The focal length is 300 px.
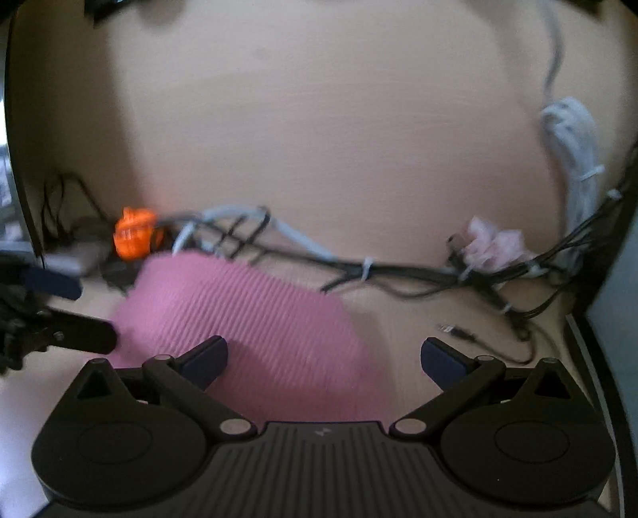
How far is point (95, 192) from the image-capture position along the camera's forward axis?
28.8 cm

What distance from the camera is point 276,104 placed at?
0.210 metres

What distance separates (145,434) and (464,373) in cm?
9.8

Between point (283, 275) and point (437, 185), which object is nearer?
point (437, 185)

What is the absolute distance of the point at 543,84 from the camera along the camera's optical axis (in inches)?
6.00

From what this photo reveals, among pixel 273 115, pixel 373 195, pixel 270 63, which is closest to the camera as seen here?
pixel 270 63

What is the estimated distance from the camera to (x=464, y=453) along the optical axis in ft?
0.149

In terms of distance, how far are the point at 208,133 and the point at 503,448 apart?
0.284 m

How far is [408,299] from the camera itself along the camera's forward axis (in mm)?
257

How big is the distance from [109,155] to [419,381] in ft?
1.254

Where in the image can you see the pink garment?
(247, 319)

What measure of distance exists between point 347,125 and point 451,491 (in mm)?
235

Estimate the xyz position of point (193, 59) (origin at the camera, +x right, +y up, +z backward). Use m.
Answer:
(-0.110, 0.181, -0.186)

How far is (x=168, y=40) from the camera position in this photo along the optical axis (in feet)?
0.564

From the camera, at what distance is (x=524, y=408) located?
0.179 ft

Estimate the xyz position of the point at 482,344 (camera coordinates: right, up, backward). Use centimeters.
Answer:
(13.2, -5.9, -21.7)

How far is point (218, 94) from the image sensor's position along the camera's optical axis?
0.207 m
